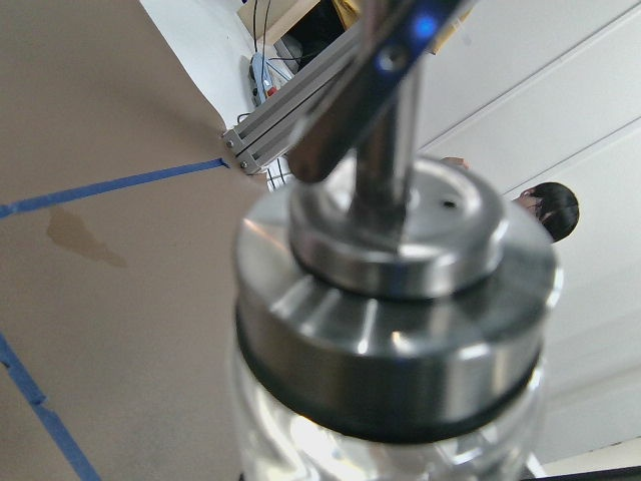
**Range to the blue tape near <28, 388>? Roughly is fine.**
about 29 centimeters

